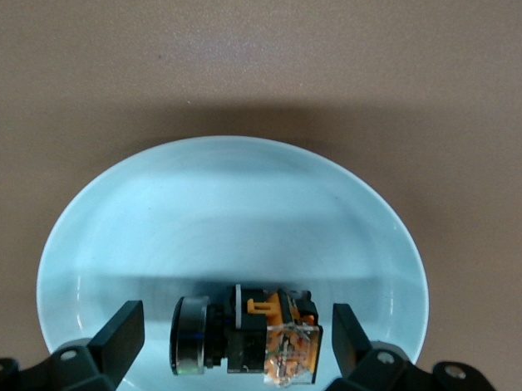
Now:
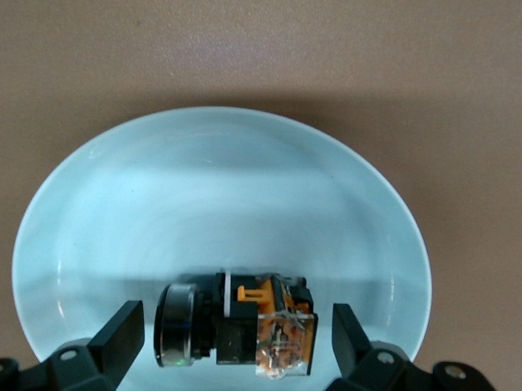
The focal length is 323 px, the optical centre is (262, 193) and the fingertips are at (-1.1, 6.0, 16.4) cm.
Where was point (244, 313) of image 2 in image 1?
[254, 325]
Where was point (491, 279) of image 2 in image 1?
[485, 281]
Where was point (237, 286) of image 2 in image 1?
[247, 299]
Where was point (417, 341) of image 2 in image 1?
[416, 345]
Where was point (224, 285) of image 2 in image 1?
[234, 297]
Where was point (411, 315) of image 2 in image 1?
[410, 319]
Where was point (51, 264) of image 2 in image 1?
[73, 274]
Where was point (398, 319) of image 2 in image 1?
[397, 323]
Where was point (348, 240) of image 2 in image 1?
[347, 249]
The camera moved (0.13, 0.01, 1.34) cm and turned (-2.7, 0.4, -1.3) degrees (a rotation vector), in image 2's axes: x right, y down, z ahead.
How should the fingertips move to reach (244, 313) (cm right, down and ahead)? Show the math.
In image 1: (254, 325)
Lens distortion: small, but the point shifts too little to triangulate reliably
Depth by eye ≈ 13.2 cm
Right of the camera = (x − centre x) × depth ÷ focal length = (244 − 262) × 13.2 ÷ 323 = -0.7 cm
Down from the camera = (y − centre y) × depth ÷ focal length = (313 − 193) × 13.2 ÷ 323 = 4.9 cm
Offset = (right, down, depth) − fingertips = (-0.7, 4.9, 13.2) − (-1.1, 6.0, 16.4) = (0.4, -1.1, -3.2) cm
If I closed now, would that point be between the fingertips? maybe
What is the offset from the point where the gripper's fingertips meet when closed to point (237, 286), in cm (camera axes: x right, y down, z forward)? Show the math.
In image 1: (247, 299)
Lens distortion: small
With the camera's turn undone = (247, 299) rotated by (2.7, -0.4, 1.3) degrees = (243, 282)
Shift in x = 243 − 237 = 6 px, too small to triangulate
Depth by eye ≈ 14.8 cm
Right of the camera = (x − centre x) × depth ÷ focal length = (237 − 262) × 14.8 ÷ 323 = -1.1 cm
Down from the camera = (y − centre y) × depth ÷ focal length = (286 − 193) × 14.8 ÷ 323 = 4.3 cm
Offset = (right, down, depth) − fingertips = (-1.1, 4.3, 14.8) − (-1.1, 6.0, 16.4) = (0.0, -1.7, -1.6) cm
If I closed now, would that point be between the fingertips? no
